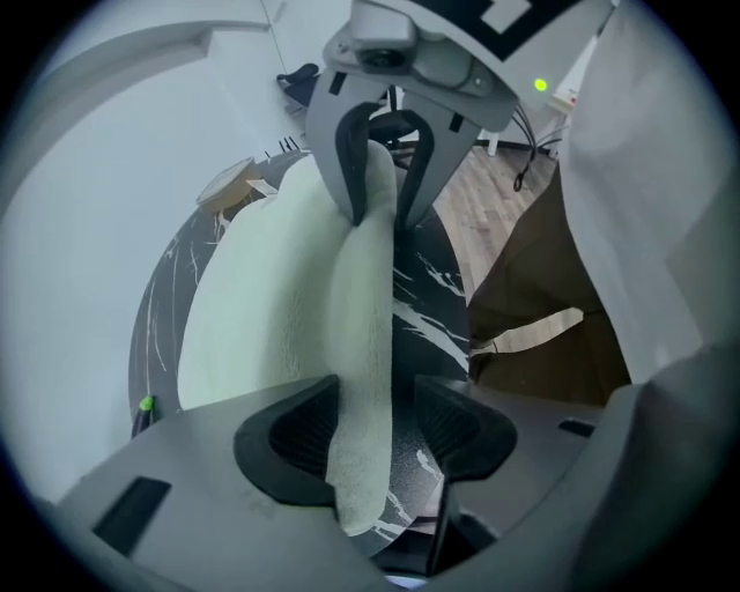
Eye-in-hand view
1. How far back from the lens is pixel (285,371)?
0.099 meters from the camera.
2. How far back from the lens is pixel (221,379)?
0.111 meters from the camera.
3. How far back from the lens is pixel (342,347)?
0.104 meters from the camera.
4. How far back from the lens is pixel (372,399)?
0.095 meters from the camera.
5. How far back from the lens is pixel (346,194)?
0.120 meters from the camera.
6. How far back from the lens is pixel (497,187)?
1.005 meters from the camera.
